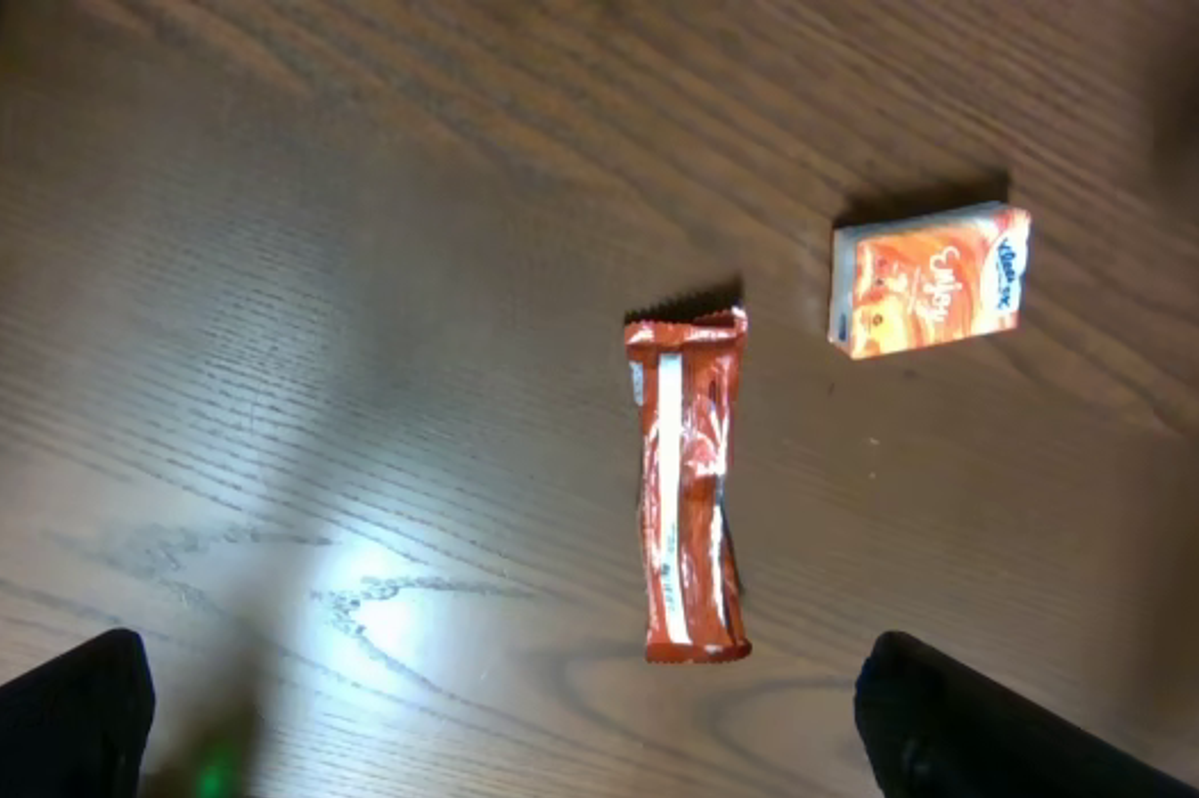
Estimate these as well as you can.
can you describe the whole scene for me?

a bar in a shiny reddish-brown wrapper lies near the middle, with a small orange kleenex pack up and to the right of it. dark gripper fingers poke in at the bottom corners, and a bright patch of light reflects off the surface at the lower left.

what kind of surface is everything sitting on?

a brown wooden tabletop

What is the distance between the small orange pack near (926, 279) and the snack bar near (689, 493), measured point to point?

Estimated: 13.2 cm.

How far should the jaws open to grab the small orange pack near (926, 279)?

About 5.4 cm, judging by the image.

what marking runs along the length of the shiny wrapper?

there's a long white stripe running down it.

